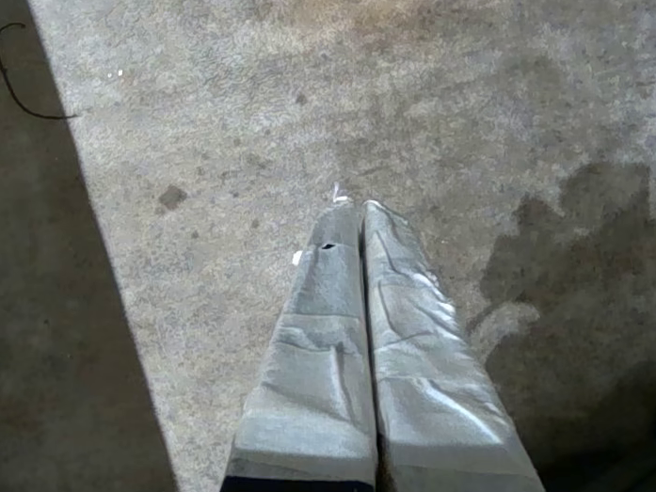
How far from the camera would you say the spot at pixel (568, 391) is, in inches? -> 21 inches
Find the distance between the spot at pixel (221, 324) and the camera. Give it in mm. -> 535 millimeters
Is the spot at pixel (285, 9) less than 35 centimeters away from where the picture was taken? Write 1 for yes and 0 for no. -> 0
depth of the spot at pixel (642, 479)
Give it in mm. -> 358 millimeters
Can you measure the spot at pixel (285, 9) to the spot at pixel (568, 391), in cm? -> 41 centimeters
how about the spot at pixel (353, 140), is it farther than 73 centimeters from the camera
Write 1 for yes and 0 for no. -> 0
